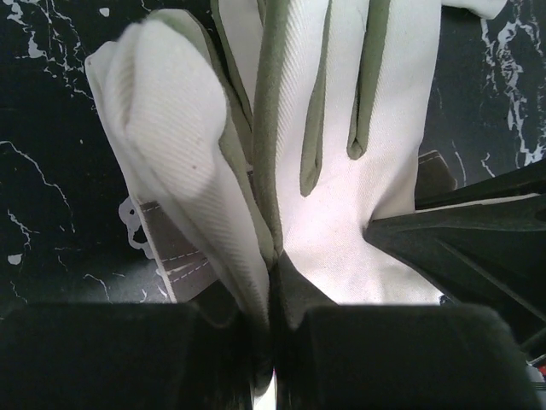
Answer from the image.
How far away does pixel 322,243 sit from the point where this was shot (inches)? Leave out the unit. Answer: 6.3
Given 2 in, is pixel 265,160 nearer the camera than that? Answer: no
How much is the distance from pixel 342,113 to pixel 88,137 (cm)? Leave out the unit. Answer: 12.2
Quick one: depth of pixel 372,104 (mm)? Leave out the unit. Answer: 128
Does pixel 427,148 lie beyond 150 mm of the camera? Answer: yes
